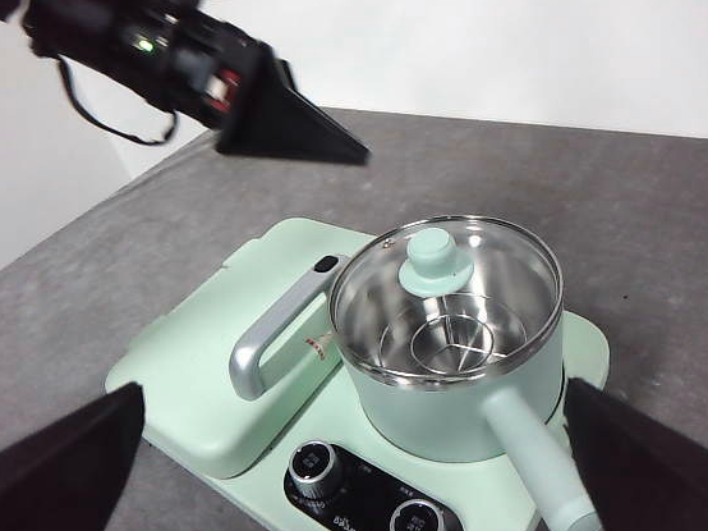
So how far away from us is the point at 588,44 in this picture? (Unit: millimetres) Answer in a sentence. In this image, the depth of the point at 588,44 is roughly 703 millimeters.
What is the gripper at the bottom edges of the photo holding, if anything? The gripper doesn't appear to be holding anything.
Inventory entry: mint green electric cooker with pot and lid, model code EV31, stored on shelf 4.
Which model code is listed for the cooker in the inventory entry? EV31
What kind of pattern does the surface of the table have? Mottled, cloudy grey
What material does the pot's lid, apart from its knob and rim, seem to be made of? Clear glass
